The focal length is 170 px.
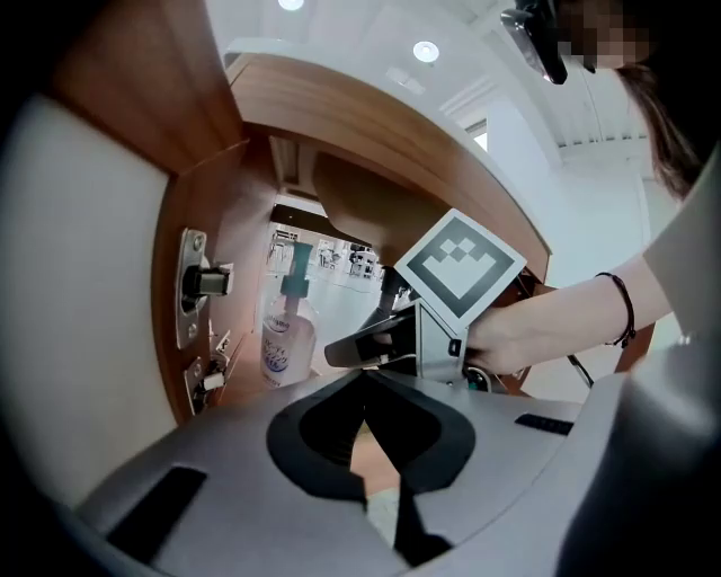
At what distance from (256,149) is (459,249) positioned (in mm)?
231

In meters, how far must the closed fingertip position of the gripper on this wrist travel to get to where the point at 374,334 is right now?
0.035

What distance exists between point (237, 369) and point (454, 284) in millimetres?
284

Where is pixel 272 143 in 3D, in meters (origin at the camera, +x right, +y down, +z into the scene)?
(-0.129, -0.204, 0.184)

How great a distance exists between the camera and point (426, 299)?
108mm

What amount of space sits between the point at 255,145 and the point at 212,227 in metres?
0.137

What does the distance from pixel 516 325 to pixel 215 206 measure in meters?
0.204

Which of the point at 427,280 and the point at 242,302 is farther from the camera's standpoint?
the point at 242,302

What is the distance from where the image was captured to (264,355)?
0.151m

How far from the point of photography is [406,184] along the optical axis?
0.117 metres

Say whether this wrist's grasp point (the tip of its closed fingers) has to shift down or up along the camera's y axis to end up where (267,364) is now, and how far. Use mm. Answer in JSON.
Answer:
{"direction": "down", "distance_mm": 24}

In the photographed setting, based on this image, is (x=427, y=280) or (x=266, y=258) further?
(x=266, y=258)

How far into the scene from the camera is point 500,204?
0.522 ft

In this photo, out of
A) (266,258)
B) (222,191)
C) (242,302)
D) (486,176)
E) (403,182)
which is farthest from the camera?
(266,258)

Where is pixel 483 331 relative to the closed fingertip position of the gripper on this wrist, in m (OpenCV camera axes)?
(0.073, -0.023, -0.013)

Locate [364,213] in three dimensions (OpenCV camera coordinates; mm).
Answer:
(3, -102, 227)

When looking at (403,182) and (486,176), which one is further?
(486,176)

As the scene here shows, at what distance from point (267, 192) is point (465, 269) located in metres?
0.325

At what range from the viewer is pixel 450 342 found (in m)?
0.097

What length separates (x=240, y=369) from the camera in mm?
201

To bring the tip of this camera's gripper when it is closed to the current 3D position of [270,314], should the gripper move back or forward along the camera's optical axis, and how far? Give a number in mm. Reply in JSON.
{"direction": "forward", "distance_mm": 36}

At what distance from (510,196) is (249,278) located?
43.1 centimetres

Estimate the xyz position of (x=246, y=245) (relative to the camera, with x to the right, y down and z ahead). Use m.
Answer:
(-0.170, -0.061, 0.218)

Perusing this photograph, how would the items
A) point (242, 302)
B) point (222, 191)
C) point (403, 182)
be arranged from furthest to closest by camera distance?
point (242, 302) > point (403, 182) > point (222, 191)

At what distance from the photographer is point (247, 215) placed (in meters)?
0.191

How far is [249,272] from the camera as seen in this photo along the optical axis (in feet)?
0.886

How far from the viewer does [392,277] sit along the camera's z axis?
0.323m
